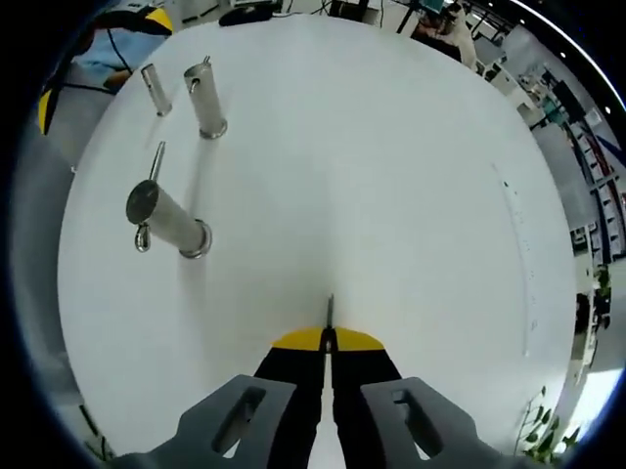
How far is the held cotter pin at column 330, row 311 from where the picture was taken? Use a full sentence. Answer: In this image, the depth of the held cotter pin at column 330, row 311 is roughly 12.5 cm.
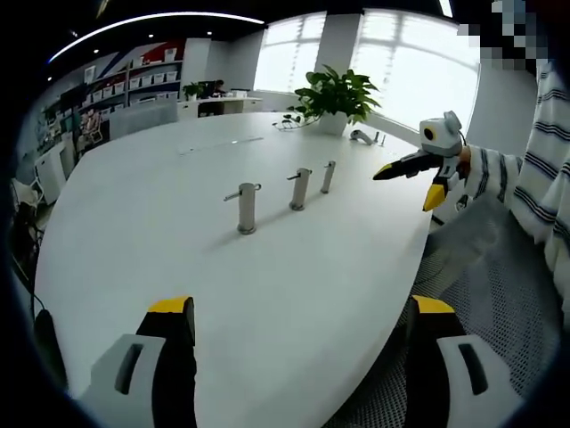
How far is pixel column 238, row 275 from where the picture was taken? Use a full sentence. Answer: In this image, the depth of pixel column 238, row 275 is roughly 18.9 cm.
